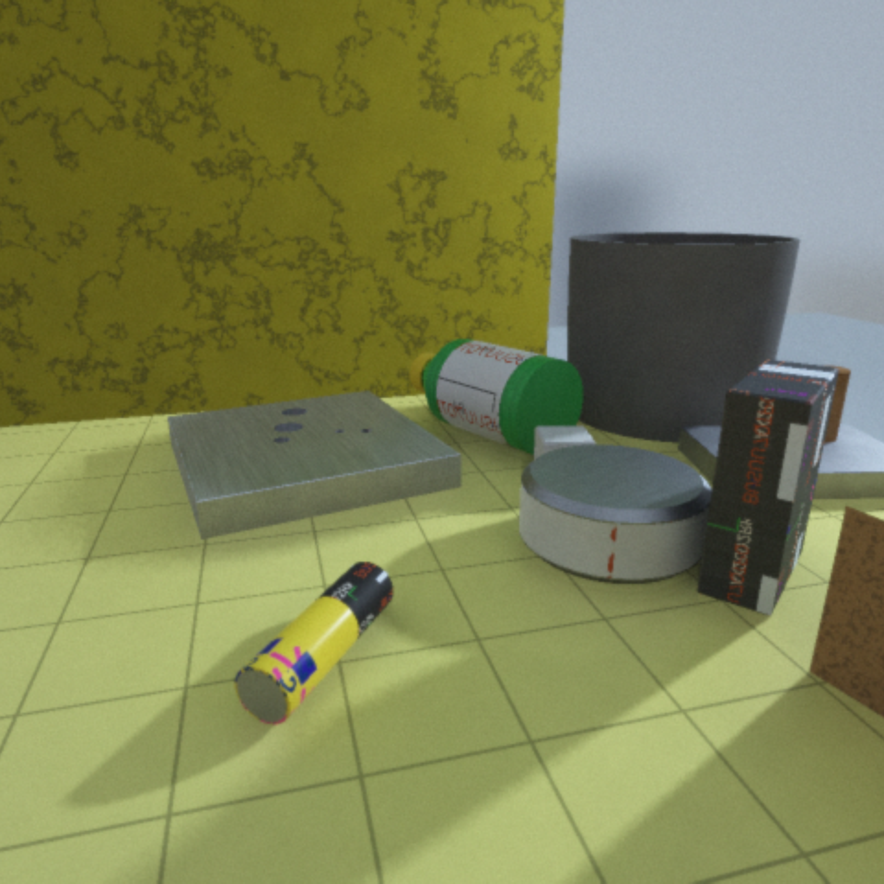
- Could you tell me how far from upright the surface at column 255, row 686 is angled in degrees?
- 0 deg
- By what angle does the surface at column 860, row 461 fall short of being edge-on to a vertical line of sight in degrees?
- 90 deg
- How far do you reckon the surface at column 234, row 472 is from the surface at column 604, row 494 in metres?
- 0.19 meters
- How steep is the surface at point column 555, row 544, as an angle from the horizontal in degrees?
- 90 deg
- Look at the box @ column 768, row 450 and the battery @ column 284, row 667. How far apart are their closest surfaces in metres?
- 0.13 meters
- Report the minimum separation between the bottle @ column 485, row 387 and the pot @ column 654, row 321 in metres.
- 0.03 meters
